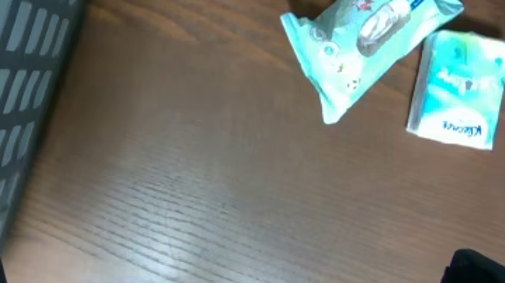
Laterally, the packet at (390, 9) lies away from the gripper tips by 111mm right.
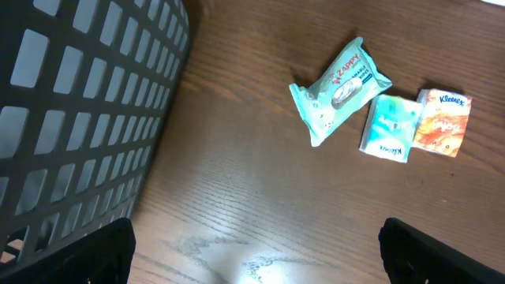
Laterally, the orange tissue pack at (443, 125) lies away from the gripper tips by 221mm right.
